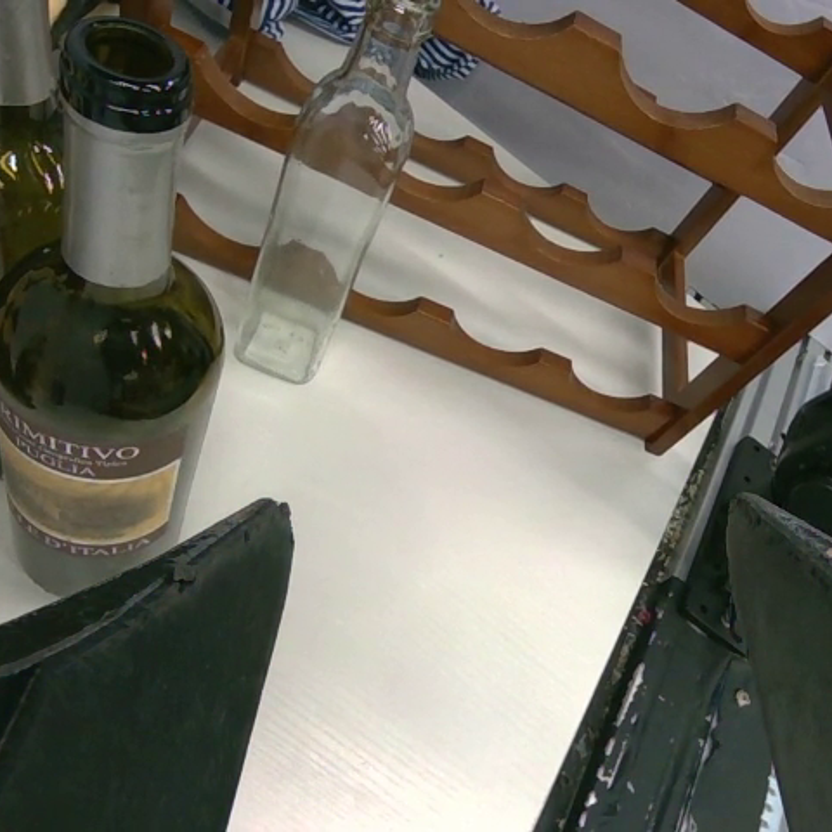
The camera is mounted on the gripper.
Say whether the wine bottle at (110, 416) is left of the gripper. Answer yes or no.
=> Yes.
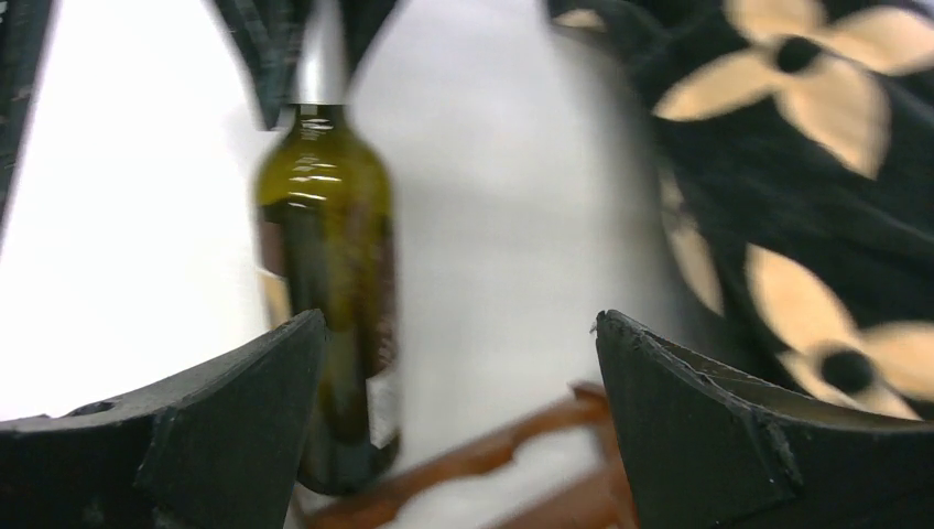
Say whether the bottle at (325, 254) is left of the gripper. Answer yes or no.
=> Yes.
